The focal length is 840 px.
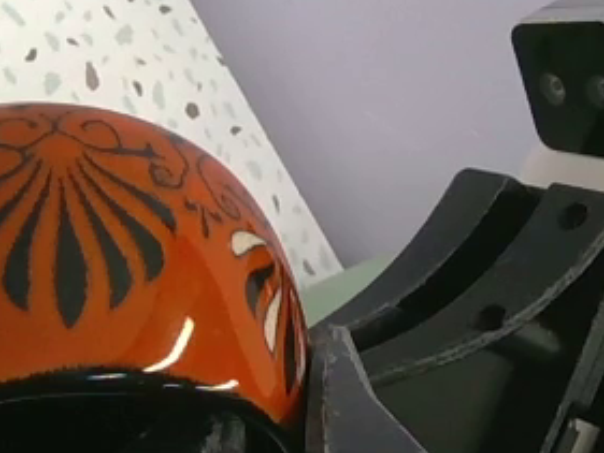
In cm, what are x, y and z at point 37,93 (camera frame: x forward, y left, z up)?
(55.3, 17.3, 8.8)

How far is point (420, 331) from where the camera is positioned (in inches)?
7.51

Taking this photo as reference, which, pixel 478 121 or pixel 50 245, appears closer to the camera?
pixel 50 245

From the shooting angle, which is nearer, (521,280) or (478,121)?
(521,280)

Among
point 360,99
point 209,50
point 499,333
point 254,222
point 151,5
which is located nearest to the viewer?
point 254,222

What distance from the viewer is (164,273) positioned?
103 mm

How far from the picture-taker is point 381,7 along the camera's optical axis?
0.75 m

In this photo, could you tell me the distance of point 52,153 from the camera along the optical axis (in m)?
0.11

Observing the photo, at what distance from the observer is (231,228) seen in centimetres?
11.6

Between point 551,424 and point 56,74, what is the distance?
0.47 metres

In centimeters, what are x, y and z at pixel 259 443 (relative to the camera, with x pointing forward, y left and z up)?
(12.2, 0.6, -3.1)

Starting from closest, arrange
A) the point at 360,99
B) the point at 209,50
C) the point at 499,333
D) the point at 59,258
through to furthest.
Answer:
1. the point at 59,258
2. the point at 499,333
3. the point at 209,50
4. the point at 360,99

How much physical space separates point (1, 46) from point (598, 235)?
450 mm

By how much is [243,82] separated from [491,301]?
664 mm

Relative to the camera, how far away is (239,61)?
32.16 inches

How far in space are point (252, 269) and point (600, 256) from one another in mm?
109

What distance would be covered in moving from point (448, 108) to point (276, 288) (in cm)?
68.5

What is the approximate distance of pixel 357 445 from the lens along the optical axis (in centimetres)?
9.2

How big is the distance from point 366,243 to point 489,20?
0.27 metres

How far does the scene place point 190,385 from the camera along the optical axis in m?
0.10

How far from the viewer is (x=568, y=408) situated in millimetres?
190

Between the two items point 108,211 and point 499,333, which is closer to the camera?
point 108,211

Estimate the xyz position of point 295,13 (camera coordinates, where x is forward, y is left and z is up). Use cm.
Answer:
(77.6, 0.6, 19.9)
